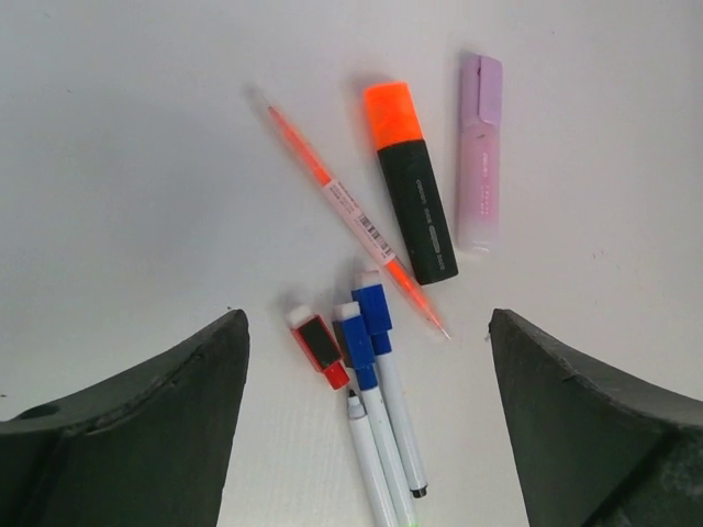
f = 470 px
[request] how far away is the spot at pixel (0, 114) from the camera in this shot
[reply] 7.6 inches
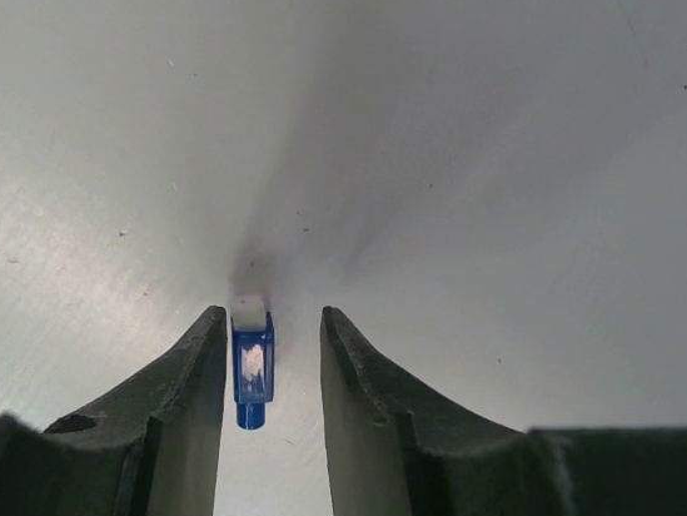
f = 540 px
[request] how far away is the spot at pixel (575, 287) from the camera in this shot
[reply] 7.1 inches
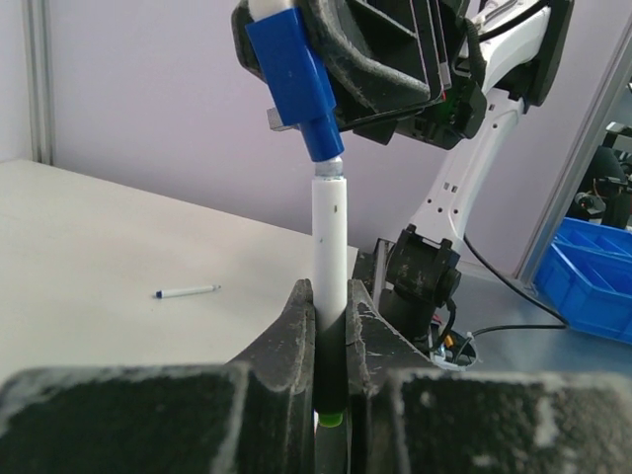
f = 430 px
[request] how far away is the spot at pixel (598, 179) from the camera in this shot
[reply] 43.0 inches
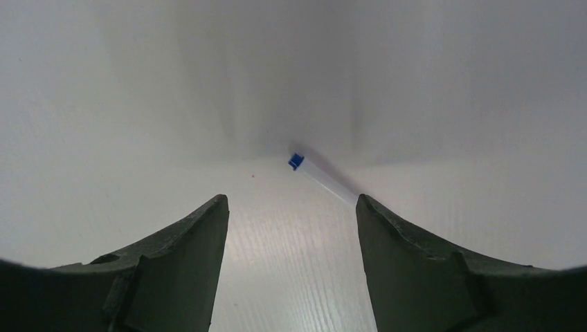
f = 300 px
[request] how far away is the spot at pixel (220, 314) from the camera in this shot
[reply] 8.2 inches
